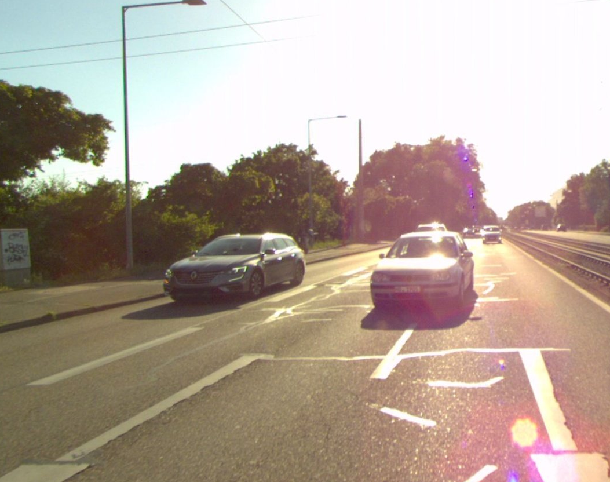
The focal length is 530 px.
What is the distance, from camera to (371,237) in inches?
2018

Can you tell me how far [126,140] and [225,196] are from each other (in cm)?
599

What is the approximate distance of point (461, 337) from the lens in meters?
7.55

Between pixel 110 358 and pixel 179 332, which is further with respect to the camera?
pixel 179 332

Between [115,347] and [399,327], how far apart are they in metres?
4.19

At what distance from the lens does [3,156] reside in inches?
574

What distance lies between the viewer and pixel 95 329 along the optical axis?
10.9 meters

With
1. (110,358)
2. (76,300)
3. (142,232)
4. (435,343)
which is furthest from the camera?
(142,232)

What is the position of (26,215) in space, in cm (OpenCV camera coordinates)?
(-893, -89, 2256)

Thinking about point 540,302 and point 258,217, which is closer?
point 540,302

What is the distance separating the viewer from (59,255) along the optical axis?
21.1 metres

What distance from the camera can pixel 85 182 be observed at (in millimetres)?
23707

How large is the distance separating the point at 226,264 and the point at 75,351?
4420 mm

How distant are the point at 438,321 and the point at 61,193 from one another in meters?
19.4

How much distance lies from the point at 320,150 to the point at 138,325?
134 feet

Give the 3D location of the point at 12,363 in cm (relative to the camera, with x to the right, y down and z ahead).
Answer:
(-353, 160, 858)

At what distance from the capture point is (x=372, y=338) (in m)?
8.10

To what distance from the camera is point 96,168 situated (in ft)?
50.6

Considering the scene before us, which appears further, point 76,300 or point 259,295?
point 76,300

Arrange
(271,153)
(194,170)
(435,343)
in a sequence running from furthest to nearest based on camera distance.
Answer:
(271,153) → (194,170) → (435,343)

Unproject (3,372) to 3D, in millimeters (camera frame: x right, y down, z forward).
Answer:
(-3470, 1631, 8204)

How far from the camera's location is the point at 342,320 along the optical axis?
986 centimetres

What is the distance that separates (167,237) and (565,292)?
1787cm
